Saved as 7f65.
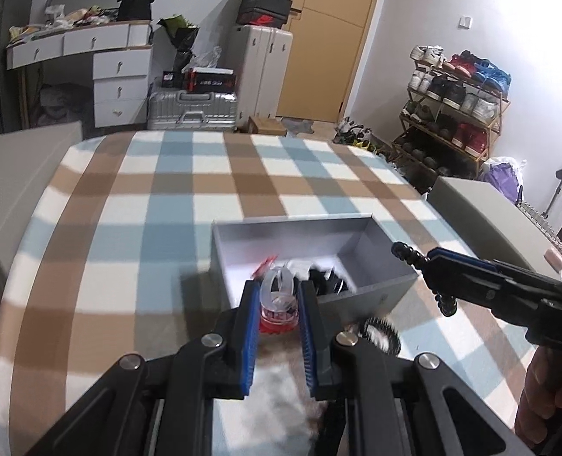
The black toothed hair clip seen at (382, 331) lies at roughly 246 millimetres from the camera.
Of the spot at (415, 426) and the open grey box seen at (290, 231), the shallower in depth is the spot at (415, 426).
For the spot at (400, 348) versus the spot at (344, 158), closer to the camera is the spot at (400, 348).
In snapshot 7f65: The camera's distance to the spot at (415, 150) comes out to 1517 millimetres.
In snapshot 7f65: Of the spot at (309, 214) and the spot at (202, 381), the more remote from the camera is the spot at (309, 214).
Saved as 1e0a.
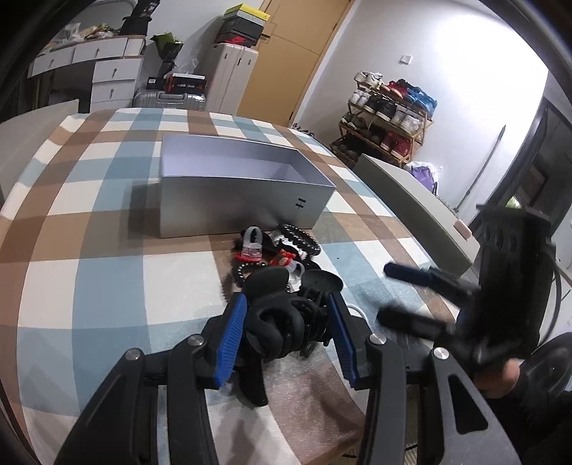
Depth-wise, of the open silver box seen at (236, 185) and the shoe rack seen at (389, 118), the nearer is the open silver box.
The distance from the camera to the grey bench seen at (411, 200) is 472 millimetres.
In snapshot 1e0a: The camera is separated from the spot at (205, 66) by 1242 millimetres.
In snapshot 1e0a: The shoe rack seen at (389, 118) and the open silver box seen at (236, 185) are 1569 millimetres apart.
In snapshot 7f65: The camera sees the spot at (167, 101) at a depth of 1149 millimetres.
